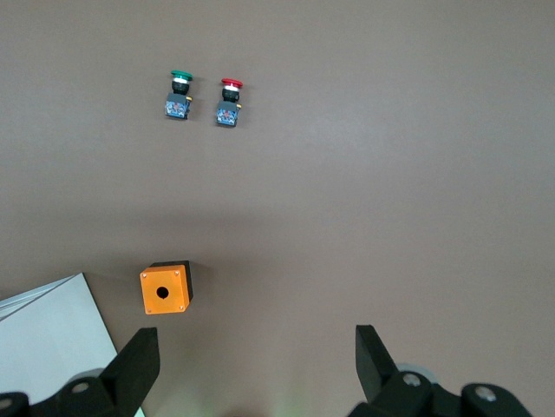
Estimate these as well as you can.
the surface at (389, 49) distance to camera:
59.8 centimeters
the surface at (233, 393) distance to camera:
69.3 centimeters
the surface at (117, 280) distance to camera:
65.6 centimeters
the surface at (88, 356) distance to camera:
58.1 centimeters
